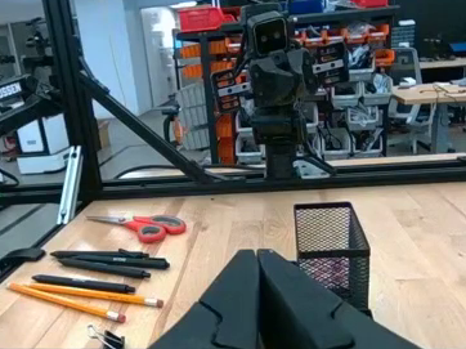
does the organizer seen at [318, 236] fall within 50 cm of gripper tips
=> yes
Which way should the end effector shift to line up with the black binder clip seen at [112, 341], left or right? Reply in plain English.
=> To center on the black binder clip seen at [112, 341], the arm must translate left.
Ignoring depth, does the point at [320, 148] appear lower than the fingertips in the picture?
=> No.
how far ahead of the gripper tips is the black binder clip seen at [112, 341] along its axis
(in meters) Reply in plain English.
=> The along-axis distance from the fingertips to the black binder clip seen at [112, 341] works out to 0.21 m.
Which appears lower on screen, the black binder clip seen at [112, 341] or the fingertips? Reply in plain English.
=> In the picture, the black binder clip seen at [112, 341] appears lower than the fingertips.
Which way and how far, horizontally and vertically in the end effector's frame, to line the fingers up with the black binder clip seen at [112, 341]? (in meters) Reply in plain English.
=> In the gripper's frame, pointing the fingers straight at the black binder clip seen at [112, 341] calls for a shift of 0.10 m to the left and 0.20 m down.
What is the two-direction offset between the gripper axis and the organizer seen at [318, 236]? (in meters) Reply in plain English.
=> The sideways and vertical offset from the gripper's axis to the organizer seen at [318, 236] is 0.09 m to the right and 0.12 m down.
